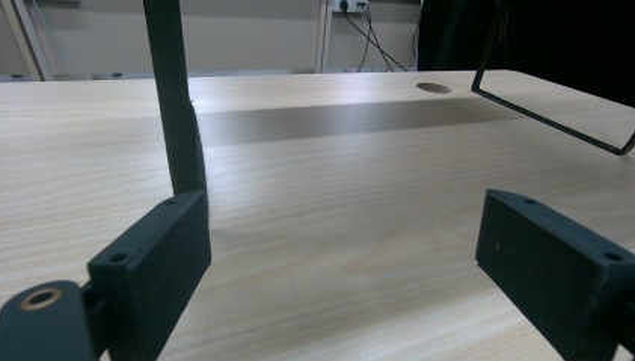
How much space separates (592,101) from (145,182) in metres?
0.714

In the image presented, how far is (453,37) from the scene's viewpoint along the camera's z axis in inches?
50.79

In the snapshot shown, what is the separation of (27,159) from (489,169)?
43.6 centimetres

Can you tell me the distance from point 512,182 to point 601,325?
28.3cm

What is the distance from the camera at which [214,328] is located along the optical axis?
16.5cm

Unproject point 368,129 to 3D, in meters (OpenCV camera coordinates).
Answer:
(0.062, -0.062, 0.400)

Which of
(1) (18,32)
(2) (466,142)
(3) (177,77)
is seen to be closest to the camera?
(3) (177,77)

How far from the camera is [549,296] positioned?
0.248 ft

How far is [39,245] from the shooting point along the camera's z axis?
205 millimetres

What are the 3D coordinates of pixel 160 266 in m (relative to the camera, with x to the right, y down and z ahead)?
(-0.032, 0.018, 0.067)

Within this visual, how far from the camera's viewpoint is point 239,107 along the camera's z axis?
0.423 metres

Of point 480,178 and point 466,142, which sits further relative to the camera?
point 466,142

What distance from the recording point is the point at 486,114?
0.480 metres

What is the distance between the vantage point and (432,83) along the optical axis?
1.948ft

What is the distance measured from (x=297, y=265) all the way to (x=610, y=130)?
0.506 m

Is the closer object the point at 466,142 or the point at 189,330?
the point at 189,330

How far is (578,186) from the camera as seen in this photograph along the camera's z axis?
1.038 feet

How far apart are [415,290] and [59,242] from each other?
0.226 meters

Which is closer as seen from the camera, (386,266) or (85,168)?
(386,266)

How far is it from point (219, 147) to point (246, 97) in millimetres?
149

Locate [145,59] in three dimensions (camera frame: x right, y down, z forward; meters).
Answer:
(-0.667, -0.468, 1.264)

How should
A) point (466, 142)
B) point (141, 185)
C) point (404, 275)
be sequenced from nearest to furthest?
point (404, 275)
point (141, 185)
point (466, 142)

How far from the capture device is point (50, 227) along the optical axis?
219mm
